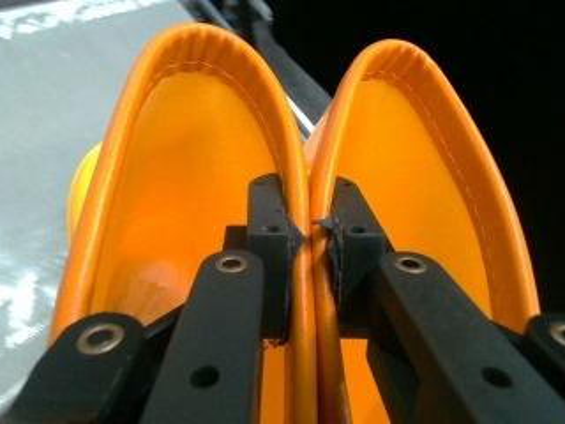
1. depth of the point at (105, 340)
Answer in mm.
It's about 61 mm away.
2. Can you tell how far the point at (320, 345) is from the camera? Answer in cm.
The point at (320, 345) sits about 8.6 cm away.
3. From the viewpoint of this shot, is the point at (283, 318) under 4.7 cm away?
no
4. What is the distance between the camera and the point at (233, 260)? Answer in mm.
About 79 mm from the camera.
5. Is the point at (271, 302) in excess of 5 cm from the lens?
yes
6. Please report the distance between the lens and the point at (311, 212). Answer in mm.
Around 102 mm.
